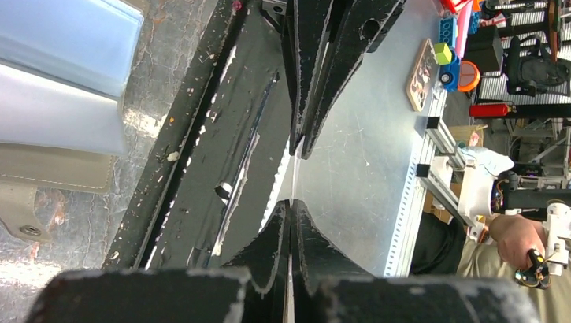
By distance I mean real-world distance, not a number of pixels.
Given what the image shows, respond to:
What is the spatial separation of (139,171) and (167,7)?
143mm

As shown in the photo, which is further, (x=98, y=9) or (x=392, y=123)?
(x=392, y=123)

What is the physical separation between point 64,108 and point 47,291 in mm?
246

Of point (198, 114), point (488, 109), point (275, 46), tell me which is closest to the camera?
point (198, 114)

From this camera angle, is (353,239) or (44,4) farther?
(353,239)

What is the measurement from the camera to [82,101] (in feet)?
0.801

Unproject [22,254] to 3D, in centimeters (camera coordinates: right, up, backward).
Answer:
(-17.8, -6.3, -23.4)

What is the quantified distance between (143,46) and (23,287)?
19.7 centimetres

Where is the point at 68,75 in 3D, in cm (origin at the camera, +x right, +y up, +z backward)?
(-15.0, 5.9, -23.7)

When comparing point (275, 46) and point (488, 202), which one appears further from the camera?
point (488, 202)

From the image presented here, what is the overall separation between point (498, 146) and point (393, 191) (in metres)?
4.038

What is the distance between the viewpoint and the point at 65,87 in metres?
0.237

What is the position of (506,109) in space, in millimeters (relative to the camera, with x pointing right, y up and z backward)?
(2418, 566, -3643)

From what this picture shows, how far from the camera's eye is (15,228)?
0.228 m

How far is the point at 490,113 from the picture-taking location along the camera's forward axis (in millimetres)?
3729

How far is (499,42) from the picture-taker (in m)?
2.862

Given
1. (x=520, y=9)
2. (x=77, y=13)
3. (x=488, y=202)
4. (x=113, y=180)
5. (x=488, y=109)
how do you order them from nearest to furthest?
(x=77, y=13), (x=113, y=180), (x=488, y=202), (x=520, y=9), (x=488, y=109)

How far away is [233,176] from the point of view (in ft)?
1.175

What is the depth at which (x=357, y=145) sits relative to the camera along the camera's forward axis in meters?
0.533

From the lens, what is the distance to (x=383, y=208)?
0.616 meters

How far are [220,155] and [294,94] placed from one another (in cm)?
17.3

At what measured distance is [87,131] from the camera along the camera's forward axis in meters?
0.246

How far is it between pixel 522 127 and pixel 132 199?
4.706m
